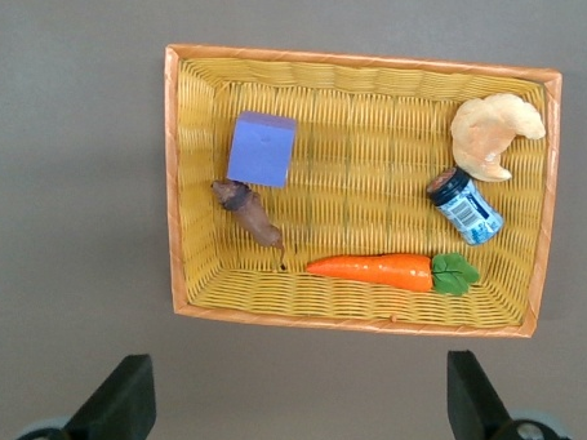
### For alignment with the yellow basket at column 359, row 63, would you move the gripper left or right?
Should be right.

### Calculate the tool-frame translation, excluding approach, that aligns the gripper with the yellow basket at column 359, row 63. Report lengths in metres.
Go 0.037m right and 0.132m up.

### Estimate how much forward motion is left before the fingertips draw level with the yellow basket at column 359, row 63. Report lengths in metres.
The yellow basket at column 359, row 63: 0.341m.

